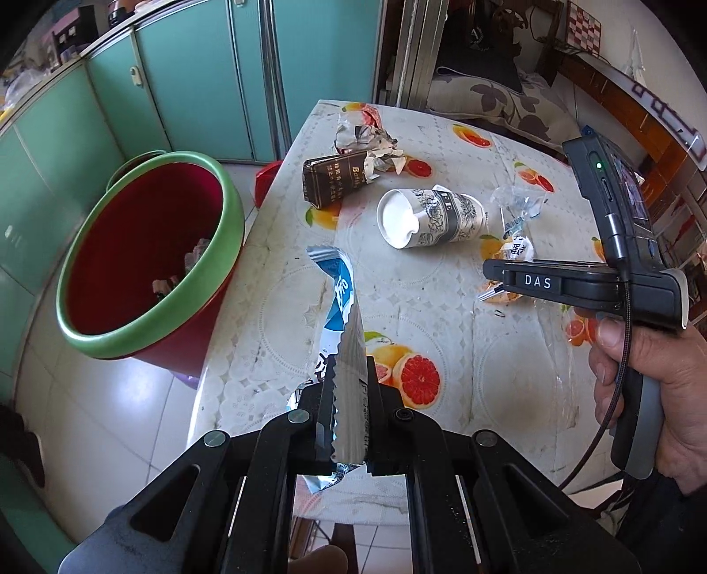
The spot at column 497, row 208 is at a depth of 27cm.
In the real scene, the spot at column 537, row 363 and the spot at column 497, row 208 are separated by 18cm, point to point.
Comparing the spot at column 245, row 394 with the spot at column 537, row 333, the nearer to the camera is the spot at column 245, row 394.
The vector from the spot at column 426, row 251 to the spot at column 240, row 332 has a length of 18cm.
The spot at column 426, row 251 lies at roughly 24cm from the camera.
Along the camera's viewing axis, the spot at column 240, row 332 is 20cm out.
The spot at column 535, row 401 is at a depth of 18cm.
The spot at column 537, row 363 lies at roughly 19cm from the camera.
